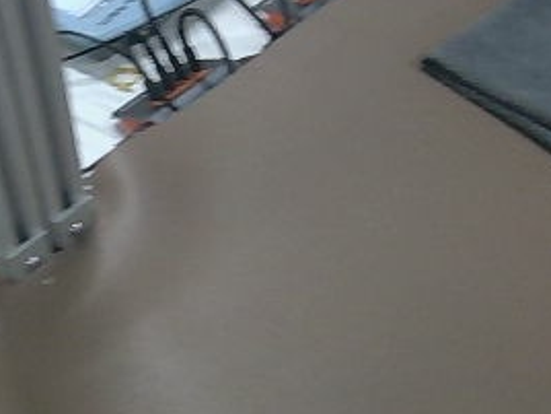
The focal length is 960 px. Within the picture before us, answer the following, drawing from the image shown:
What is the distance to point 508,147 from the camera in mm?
584

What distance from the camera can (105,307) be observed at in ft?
1.640

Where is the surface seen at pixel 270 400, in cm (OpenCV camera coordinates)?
(-0.3, 9.4, 47.2)

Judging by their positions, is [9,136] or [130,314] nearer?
[9,136]

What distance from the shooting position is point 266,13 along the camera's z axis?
0.749 m

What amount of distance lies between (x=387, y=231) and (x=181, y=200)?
116mm

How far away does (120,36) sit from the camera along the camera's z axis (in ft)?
2.376

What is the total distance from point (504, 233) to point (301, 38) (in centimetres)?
19.3

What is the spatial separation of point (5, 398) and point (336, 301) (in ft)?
0.582

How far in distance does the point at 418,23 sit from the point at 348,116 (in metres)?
0.100

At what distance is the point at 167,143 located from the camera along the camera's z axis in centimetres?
57.7

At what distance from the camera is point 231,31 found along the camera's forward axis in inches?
29.28

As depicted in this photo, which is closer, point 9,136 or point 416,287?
point 9,136

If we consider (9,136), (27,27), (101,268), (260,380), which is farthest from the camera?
(101,268)

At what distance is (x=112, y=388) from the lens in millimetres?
470

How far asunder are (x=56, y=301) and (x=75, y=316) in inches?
0.57

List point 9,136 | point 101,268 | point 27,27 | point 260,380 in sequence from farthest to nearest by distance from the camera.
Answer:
point 101,268 > point 260,380 > point 9,136 > point 27,27

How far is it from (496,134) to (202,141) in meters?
0.174

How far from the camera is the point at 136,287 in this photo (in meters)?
0.509

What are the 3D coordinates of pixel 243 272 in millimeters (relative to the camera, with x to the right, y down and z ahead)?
(-17, 36, 519)

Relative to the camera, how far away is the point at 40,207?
1.606 ft

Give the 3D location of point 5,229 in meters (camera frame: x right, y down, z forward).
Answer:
(-0.139, 0.012, 0.481)
